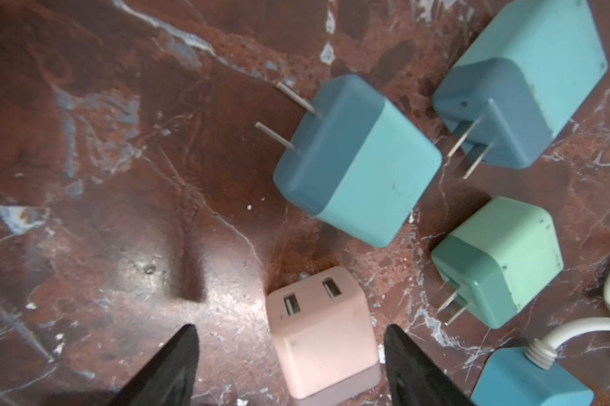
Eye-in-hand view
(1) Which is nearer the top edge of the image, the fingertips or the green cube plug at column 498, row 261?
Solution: The green cube plug at column 498, row 261 is closer to the top edge than the fingertips.
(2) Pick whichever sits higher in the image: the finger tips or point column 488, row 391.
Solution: In the image, the finger tips appear higher than point column 488, row 391.
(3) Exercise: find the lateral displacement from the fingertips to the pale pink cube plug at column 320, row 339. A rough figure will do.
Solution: Just about 1 cm right.
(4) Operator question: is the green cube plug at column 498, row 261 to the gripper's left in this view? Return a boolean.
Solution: false
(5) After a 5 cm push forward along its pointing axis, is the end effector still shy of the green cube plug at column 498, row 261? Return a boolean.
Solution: false
